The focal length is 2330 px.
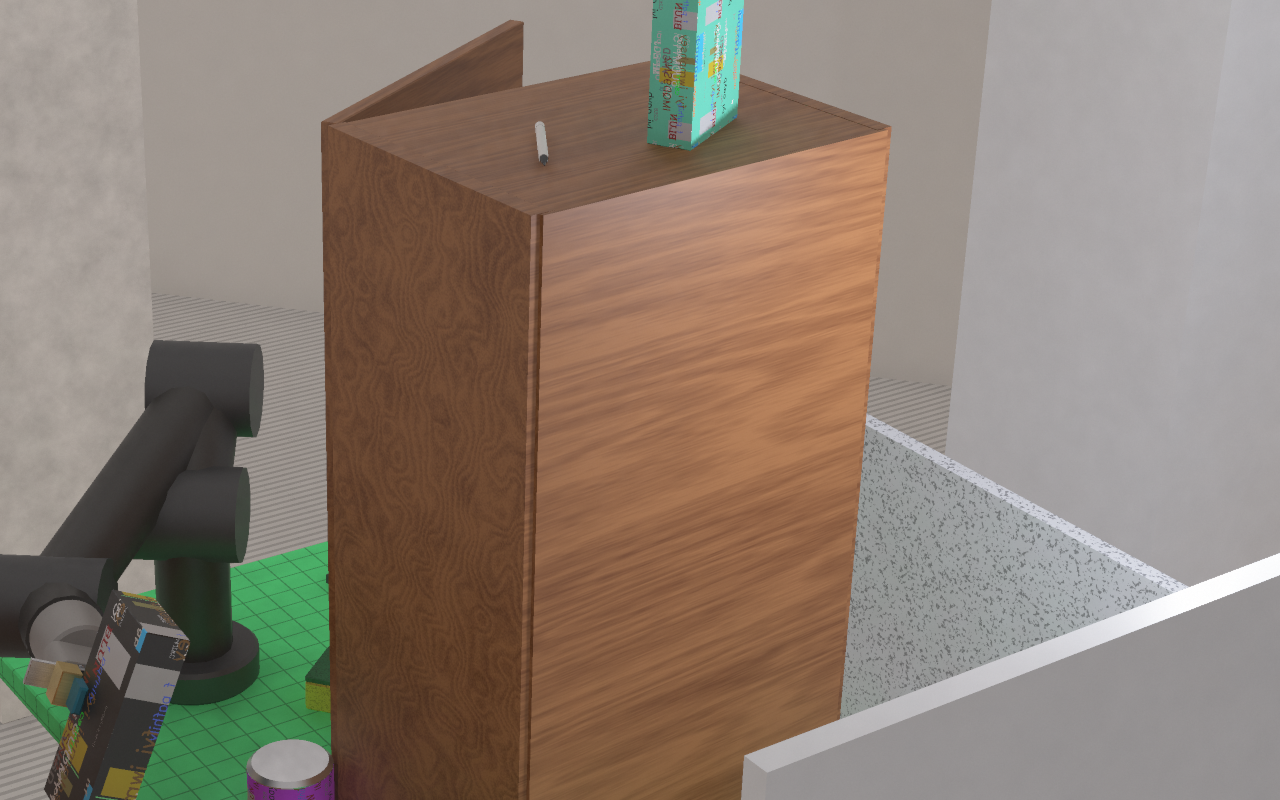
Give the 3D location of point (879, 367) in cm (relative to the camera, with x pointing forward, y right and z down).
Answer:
(530.6, 54.5, -7.4)

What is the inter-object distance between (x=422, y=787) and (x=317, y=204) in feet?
11.982

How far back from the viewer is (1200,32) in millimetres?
2574

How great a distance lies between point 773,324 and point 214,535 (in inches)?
26.57

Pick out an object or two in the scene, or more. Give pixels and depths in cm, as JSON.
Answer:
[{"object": "pen", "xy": [541, 142], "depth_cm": 173.3}]

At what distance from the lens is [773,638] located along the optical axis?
194.1cm

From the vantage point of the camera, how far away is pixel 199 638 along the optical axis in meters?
2.272

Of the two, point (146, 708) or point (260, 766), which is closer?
point (146, 708)

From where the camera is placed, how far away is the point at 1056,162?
279.5cm

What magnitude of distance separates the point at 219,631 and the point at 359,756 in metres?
0.362

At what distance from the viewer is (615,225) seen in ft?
5.437

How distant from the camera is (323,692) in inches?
89.09

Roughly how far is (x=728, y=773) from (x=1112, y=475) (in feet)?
3.368

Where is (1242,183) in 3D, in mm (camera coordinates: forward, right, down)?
(2655, 686, -247)

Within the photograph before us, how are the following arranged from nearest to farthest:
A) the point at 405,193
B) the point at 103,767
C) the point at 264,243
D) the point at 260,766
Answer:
the point at 405,193 → the point at 103,767 → the point at 260,766 → the point at 264,243

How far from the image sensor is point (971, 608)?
2.307m

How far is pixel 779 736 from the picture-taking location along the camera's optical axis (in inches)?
78.44

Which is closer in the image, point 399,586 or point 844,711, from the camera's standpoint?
point 399,586
